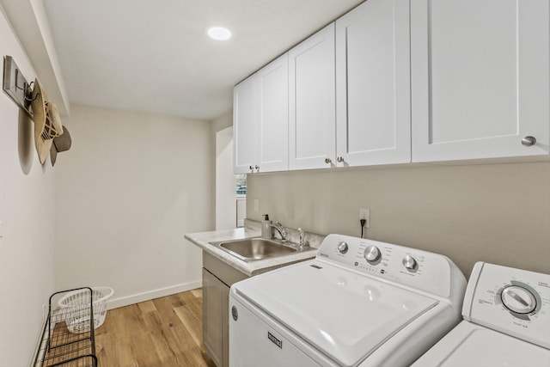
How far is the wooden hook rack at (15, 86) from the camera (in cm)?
129.3
